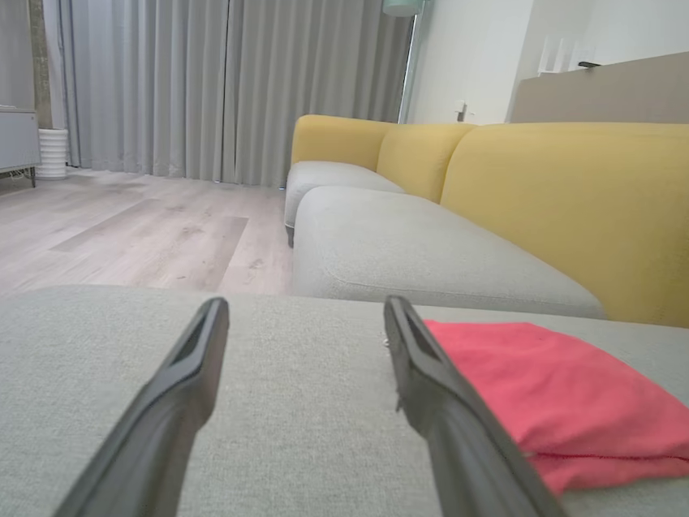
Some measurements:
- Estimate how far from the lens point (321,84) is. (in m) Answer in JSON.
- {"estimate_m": 3.45}
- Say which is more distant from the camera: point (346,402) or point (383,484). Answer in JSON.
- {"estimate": "point (346,402)"}
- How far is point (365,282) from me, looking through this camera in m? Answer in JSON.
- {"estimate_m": 0.69}
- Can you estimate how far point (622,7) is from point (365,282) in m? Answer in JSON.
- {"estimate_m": 1.73}
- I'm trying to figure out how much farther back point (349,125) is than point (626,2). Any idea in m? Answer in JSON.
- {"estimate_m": 1.19}
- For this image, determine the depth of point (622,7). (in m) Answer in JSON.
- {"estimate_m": 1.63}
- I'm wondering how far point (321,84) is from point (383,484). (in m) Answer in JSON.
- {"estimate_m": 3.62}
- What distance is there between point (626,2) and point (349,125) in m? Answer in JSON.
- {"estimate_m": 1.59}
